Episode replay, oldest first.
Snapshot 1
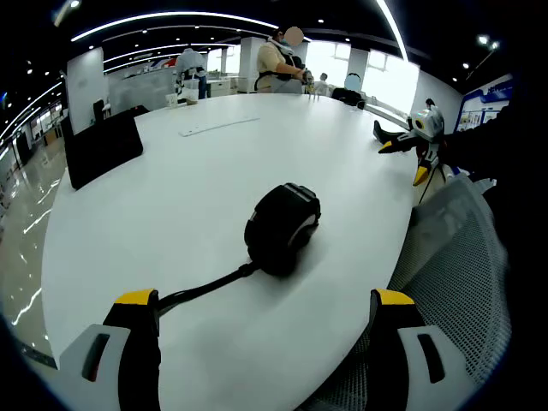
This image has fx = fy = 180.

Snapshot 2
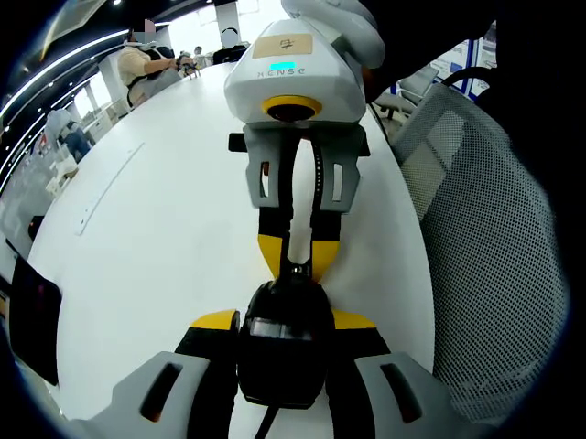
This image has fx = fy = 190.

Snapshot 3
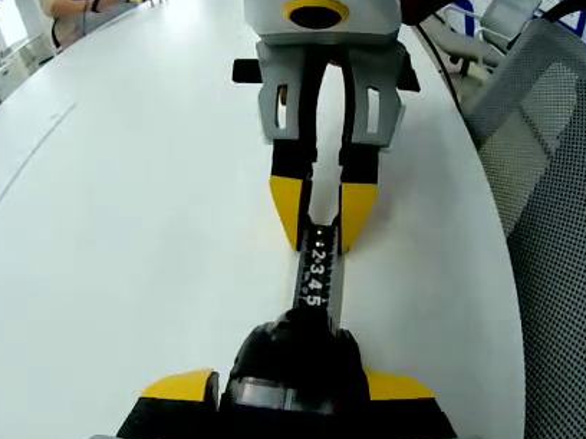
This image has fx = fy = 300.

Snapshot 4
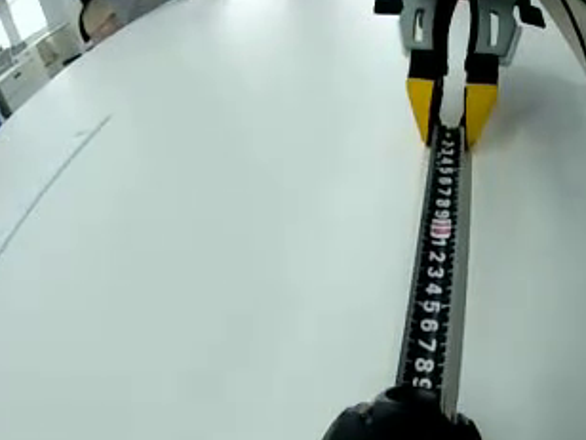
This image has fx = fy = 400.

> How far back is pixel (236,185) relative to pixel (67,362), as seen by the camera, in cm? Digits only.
7.7
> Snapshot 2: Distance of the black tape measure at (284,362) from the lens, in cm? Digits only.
7.1
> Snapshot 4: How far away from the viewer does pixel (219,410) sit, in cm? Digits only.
18.5
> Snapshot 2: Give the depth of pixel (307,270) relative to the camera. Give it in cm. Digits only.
17.3
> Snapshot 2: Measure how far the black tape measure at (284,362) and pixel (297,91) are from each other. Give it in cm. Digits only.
11.7
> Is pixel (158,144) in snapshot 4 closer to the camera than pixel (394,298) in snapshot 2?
No.
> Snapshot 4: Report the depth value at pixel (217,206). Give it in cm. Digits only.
29.7
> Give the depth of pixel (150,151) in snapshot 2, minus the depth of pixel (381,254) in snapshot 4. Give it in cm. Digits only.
12.4
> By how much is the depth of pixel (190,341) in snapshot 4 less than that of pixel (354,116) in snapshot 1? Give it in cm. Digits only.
80.6
